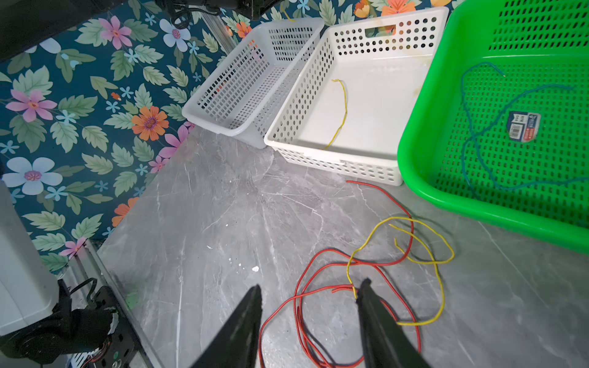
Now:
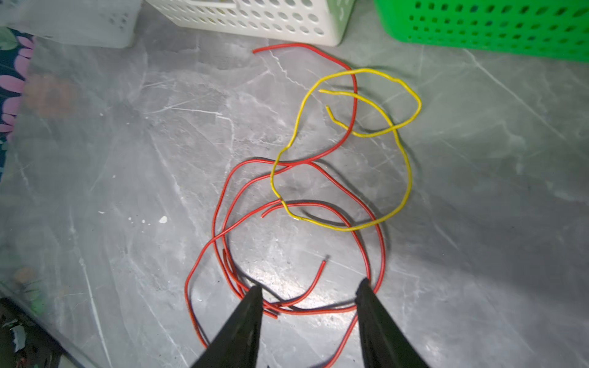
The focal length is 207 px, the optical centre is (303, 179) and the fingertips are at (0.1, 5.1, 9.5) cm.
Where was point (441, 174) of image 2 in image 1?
[465, 304]
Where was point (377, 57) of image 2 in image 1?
[427, 213]
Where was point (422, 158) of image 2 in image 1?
[452, 289]
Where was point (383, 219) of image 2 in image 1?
[421, 324]
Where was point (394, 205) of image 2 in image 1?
[430, 316]
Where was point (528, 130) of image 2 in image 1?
[525, 295]
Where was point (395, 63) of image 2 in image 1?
[439, 221]
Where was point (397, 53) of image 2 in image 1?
[441, 215]
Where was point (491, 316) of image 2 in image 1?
out of view
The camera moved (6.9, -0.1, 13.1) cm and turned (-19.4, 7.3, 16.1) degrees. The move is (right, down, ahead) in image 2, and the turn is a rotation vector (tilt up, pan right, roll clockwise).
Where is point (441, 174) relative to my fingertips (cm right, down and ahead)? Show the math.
In image 1: (465, 304)
Lens distortion: small
With the camera's turn undone = (465, 304) rotated by (19.4, -7.3, -16.1) degrees = (428, 180)
Shift in x = 428 − 441 = -13 px
Pixels from centre = 428 − 303 = 125 px
Depth = (focal length × move right − pixels from centre × move ahead) / shift = (207 × 6.9 − 125 × 13.1) / (-13) = (1428.3 − 1637.5) / (-13) = -209.2 / (-13) = 16.1 cm
Right of the camera = (x − centre x) × depth / focal length = (441 − 303) × 16.1 / 207 = 10.7 cm
Down from the camera = (y − centre y) × depth / focal length = (174 − 179) × 16.1 / 207 = -0.4 cm
Offset = (right, down, depth) − fingertips = (10.7, -0.4, 16.1) − (0.1, 5.1, 9.5) = (10.6, -5.5, 6.6) cm
Between the fingers? no
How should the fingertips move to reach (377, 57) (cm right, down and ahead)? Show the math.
In image 1: (427, 213)
Lens distortion: small, but non-square pixels can throw off triangulation
Estimated depth ≈ 18.9 cm
Right of the camera ≈ 6.7 cm
Down from the camera ≈ -10.4 cm
Offset = (right, down, depth) − fingertips = (6.7, -10.4, 18.9) − (0.1, 5.1, 9.5) = (6.6, -15.5, 9.4) cm
Between the fingers? no
